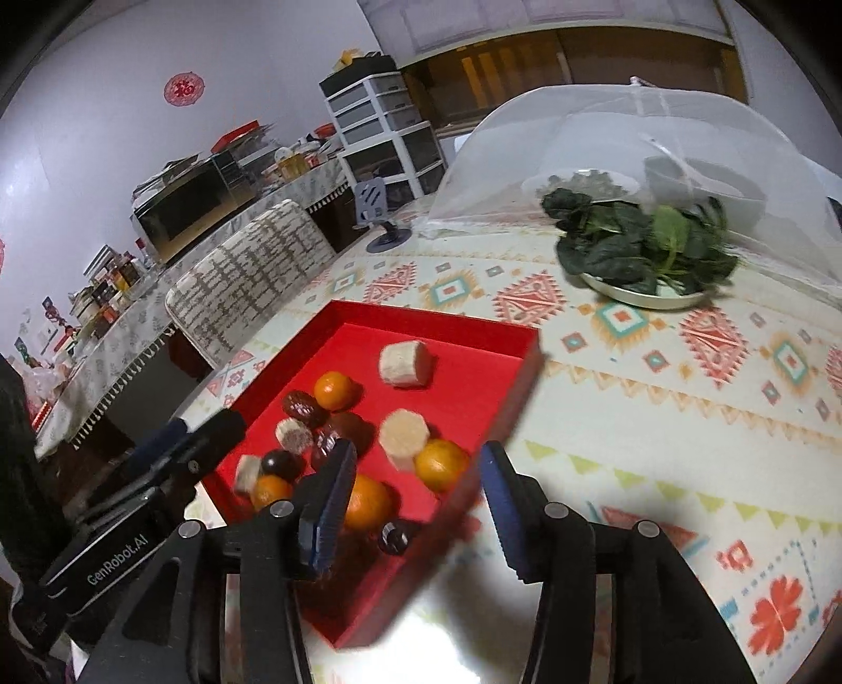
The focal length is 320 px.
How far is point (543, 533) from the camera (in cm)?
6.7
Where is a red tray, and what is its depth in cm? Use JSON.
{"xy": [487, 362], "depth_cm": 24.9}
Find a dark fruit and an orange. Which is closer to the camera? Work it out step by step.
Dark fruit: pixel (282, 464), depth ≈ 21.8 cm
Orange: pixel (440, 464), depth ≈ 17.2 cm
Compare the depths: 17.2 < 21.8
Closer to the camera: orange
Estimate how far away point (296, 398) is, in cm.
26.2
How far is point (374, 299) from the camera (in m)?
0.387
